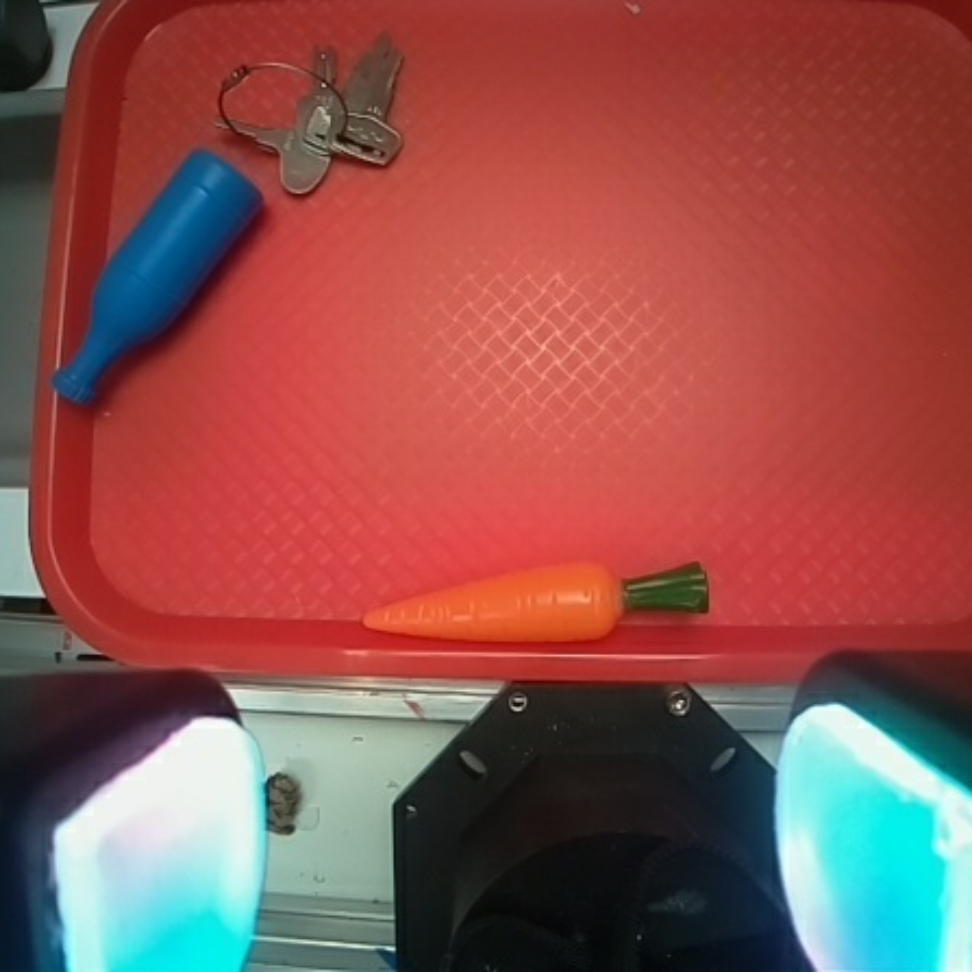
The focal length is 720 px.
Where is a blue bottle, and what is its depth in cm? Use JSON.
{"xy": [155, 298], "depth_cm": 29.1}
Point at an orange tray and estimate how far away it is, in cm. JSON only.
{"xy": [703, 257], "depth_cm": 30.9}
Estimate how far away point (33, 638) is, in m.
0.32
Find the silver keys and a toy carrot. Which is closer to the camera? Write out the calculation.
Silver keys: at (327, 120), depth ≈ 31.5 cm
Toy carrot: at (529, 601), depth ≈ 27.8 cm
Compare the depths: 27.8 < 31.5
Answer: toy carrot
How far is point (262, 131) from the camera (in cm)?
31.5
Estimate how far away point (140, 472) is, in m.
0.30
